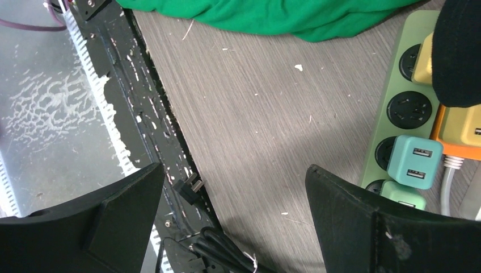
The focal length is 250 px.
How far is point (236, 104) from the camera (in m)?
0.335
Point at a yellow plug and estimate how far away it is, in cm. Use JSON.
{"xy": [423, 66], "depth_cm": 20.1}
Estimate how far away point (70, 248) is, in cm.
6.9
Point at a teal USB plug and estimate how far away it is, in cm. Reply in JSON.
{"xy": [416, 154], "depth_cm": 19.4}
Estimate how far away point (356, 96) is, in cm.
27.7
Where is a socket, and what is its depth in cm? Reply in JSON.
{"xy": [418, 28], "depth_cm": 22.9}
